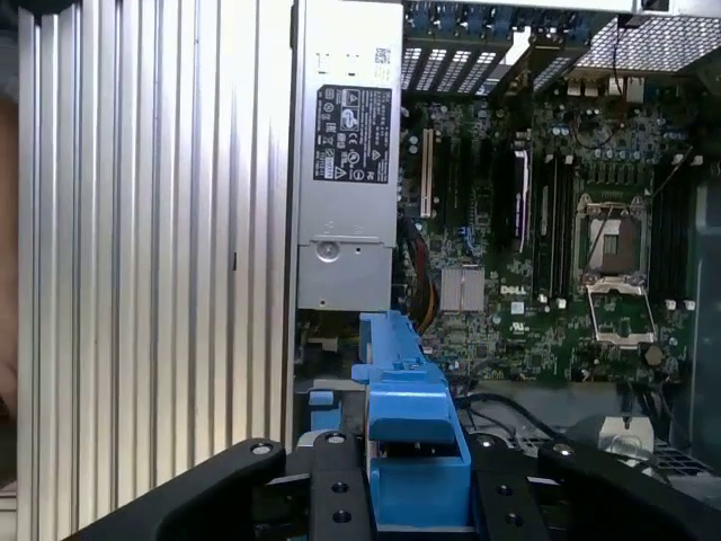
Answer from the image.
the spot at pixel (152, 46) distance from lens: 45.2 cm
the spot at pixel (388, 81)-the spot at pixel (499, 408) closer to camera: The spot at pixel (388, 81)
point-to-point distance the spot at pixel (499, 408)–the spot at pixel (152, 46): 51.9 cm
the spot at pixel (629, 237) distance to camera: 45.1 cm
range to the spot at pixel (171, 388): 46.2 cm
